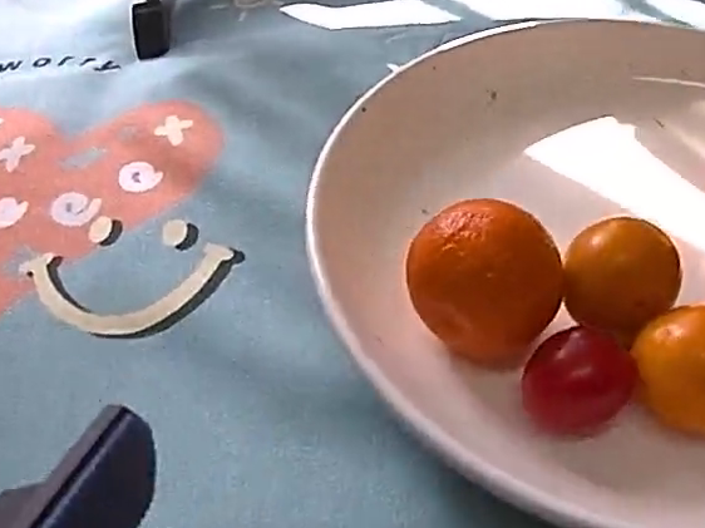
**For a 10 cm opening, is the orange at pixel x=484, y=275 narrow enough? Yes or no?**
Yes

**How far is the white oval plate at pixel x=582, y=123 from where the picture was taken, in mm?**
Approximately 326 mm

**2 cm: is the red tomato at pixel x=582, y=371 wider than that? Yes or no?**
Yes

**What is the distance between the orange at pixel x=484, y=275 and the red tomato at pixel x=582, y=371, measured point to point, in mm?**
Approximately 37 mm

